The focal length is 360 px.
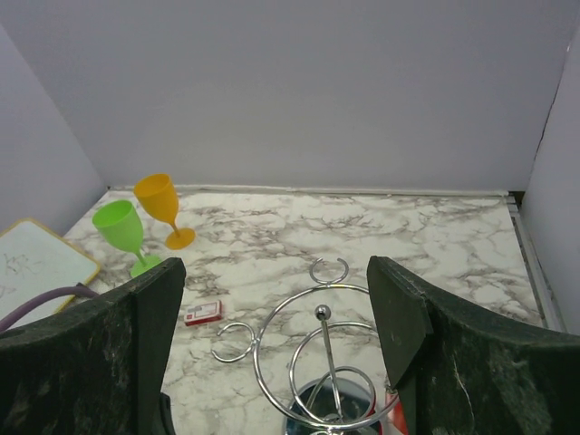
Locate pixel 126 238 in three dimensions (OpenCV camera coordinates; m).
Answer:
(-0.331, 0.039, 0.711)

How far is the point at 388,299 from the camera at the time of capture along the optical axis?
12.1 centimetres

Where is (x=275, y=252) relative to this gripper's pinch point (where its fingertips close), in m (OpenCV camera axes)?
(-0.030, 0.055, 0.637)

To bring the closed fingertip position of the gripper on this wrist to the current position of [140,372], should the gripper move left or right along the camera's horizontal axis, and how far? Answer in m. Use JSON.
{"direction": "left", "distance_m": 0.037}

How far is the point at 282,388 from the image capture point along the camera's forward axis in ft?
1.83

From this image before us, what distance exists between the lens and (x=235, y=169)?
976mm

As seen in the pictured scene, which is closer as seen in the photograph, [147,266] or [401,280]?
[401,280]

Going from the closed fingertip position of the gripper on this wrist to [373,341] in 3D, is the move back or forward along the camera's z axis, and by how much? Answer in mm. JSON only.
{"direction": "forward", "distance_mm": 444}

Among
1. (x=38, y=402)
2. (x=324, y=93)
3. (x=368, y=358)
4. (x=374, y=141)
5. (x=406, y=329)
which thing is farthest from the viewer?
(x=374, y=141)

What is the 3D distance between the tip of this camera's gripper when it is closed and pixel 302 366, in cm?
48.5

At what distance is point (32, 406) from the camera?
2.41 inches

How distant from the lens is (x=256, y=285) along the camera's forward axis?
72.3cm

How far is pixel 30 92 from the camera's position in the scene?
90.5 cm

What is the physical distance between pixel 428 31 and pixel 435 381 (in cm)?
71.9

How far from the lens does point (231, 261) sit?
78.6cm

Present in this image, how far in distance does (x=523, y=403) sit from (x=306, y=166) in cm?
87.3

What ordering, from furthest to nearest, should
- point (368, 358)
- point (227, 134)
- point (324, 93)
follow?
1. point (227, 134)
2. point (324, 93)
3. point (368, 358)

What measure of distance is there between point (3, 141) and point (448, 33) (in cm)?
101.4

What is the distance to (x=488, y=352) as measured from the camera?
6.2cm

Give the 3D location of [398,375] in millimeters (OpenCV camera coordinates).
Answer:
(34, 49, 111)

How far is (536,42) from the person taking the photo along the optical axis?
624mm

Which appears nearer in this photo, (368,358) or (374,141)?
(368,358)

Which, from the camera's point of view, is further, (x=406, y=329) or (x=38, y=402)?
(x=406, y=329)

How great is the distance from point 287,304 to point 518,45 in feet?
2.07

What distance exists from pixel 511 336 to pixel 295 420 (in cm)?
50.4

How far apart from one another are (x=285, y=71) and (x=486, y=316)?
0.76 metres

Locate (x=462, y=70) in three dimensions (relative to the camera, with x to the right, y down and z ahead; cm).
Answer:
(33.0, -28.7, 68.2)
